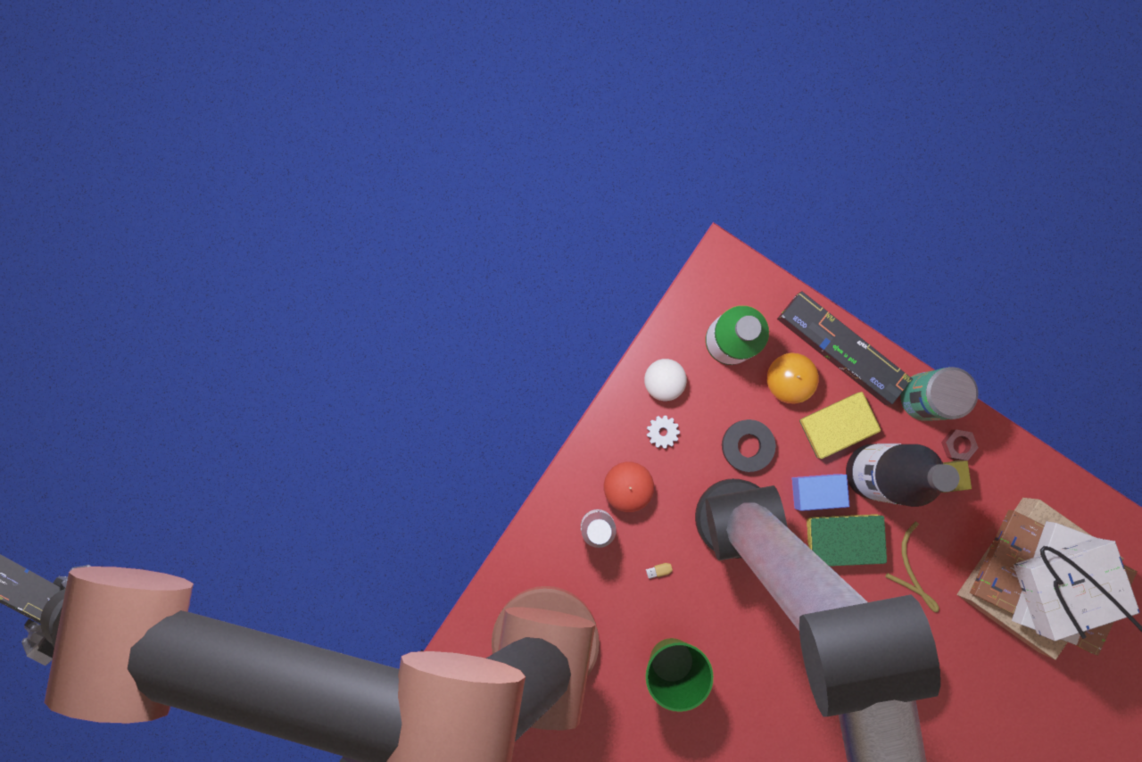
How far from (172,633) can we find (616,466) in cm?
66.3

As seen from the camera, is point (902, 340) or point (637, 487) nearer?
point (637, 487)

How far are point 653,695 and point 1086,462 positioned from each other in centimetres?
121.9

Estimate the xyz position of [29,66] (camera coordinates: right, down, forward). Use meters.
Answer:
(-1.079, -0.627, 2.257)

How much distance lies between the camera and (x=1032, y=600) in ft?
4.610

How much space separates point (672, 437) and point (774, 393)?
0.150m

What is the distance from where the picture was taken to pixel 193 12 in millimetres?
2263

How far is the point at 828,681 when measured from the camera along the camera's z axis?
0.853m

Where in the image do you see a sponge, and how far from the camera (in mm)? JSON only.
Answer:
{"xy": [839, 425], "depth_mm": 1530}

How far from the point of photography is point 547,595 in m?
1.508

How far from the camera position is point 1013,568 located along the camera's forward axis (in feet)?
4.807

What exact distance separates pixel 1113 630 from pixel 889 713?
32.93 inches

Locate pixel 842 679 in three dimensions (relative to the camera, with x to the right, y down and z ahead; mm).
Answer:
(205, 225, 853)

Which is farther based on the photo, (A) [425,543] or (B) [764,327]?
(A) [425,543]

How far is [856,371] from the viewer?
152.0cm

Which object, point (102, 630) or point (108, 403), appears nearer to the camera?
point (102, 630)

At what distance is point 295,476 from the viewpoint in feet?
7.253

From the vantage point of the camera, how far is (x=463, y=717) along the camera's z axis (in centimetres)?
93.5
